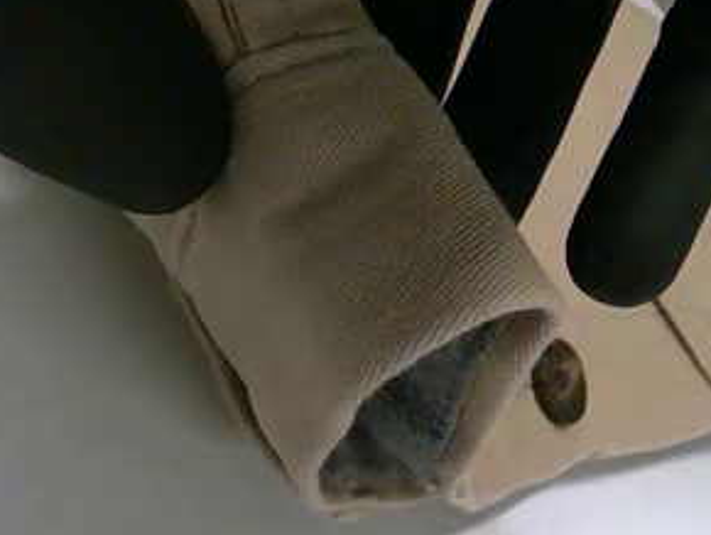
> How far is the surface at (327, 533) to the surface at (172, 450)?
3.3 cm.
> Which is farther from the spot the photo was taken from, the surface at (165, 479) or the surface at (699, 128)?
The surface at (165, 479).
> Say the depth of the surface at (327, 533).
17.2 cm.
